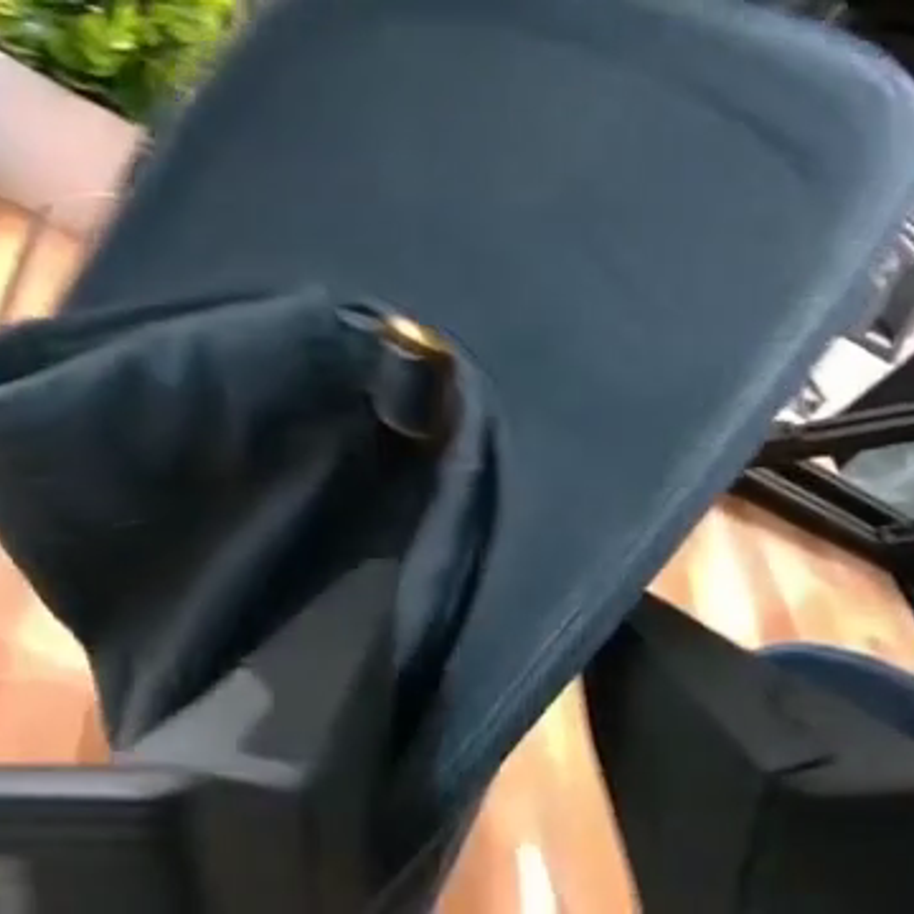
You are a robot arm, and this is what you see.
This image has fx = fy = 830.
<question>Given that the brim at [625, 280] won't move, must the brass eyelet at [417, 382] go left or right to reach it?</question>
<answer>right</answer>
<question>So the gripper's too close to the brim at [625, 280] — which way should it move in the image, up or down?</question>
<answer>down</answer>
